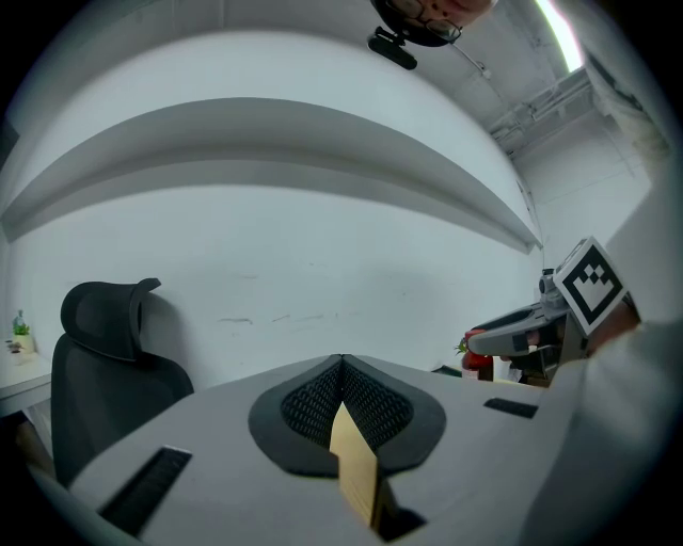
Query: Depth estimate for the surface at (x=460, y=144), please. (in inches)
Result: 20.8 inches
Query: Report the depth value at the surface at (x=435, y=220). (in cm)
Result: 58.9 centimetres
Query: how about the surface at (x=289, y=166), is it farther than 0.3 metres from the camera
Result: Yes
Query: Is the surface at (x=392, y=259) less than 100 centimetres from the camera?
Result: Yes
